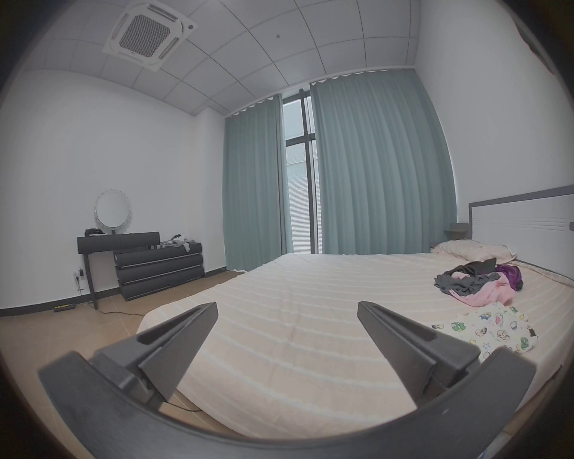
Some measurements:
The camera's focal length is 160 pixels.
Looking at this photo, what's the depth of the spot at pixel (154, 235)? (Unit: m)
Answer: About 1.52 metres.
Looking at this photo, what's the depth of the spot at pixel (243, 251)? (Unit: m)
Answer: About 2.39 metres.
Looking at this photo, what's the depth of the spot at pixel (283, 125)? (Unit: m)
Answer: About 2.09 metres.
